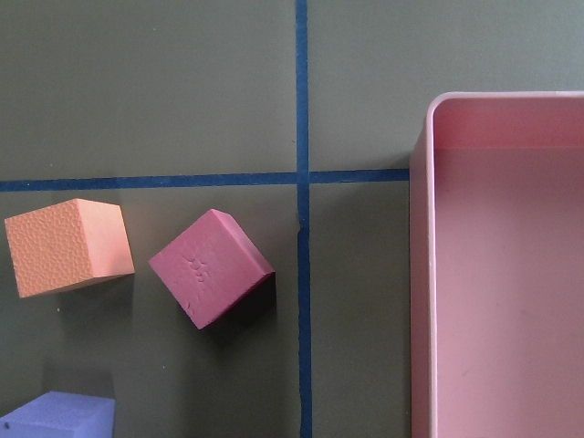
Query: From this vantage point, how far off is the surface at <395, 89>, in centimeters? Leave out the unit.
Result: 35.0
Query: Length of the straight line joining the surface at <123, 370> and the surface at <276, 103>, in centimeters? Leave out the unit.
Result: 26.2
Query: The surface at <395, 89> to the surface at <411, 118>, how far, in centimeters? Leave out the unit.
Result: 2.7
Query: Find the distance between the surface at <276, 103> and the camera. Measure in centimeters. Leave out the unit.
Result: 35.8
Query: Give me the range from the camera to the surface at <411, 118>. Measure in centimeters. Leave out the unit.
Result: 34.7
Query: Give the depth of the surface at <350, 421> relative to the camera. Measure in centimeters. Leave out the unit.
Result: 33.8
